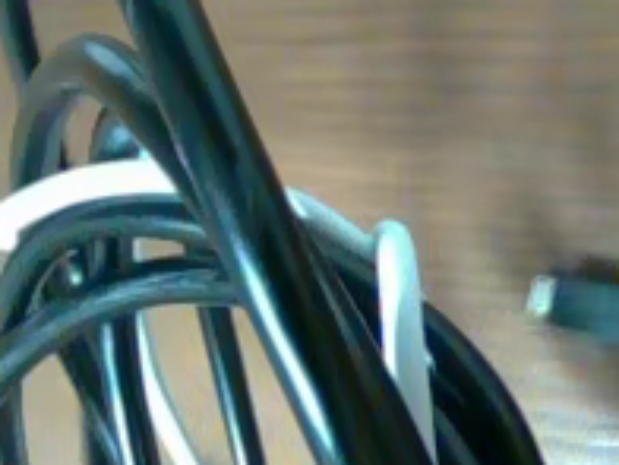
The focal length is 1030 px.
What margin of depth does point 86,7 have over point 551,153?
(A) 0.091 metres (B) 0.190 metres (C) 0.043 metres
Answer: (A)
Which one is closer up, point 298,102 or point 146,289?
(A) point 298,102 (B) point 146,289
Answer: (B)
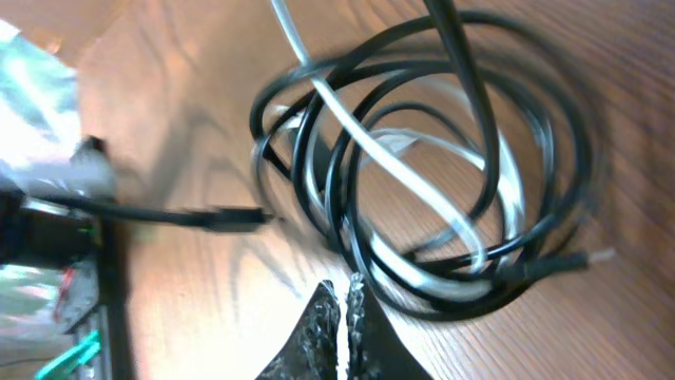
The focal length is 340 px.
What margin of depth does point 19,281 have over point 547,22?
(A) 0.131 metres (B) 0.068 metres (C) 0.018 metres (D) 0.035 metres
Answer: (A)
Which one is closer up, point 516,16 or point 468,251?
(A) point 468,251 (B) point 516,16
Answer: (A)
